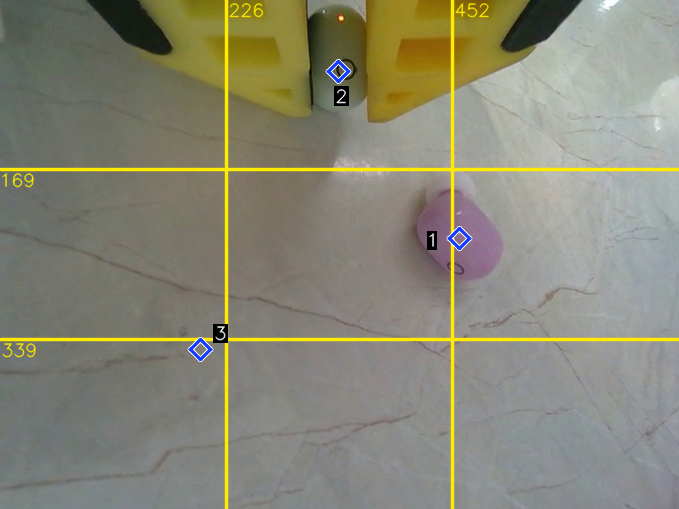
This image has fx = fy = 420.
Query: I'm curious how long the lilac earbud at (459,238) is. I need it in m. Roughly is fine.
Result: 0.02 m end to end.
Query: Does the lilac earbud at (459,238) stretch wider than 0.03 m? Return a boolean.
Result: false
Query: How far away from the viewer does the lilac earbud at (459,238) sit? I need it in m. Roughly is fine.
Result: Around 0.09 m.
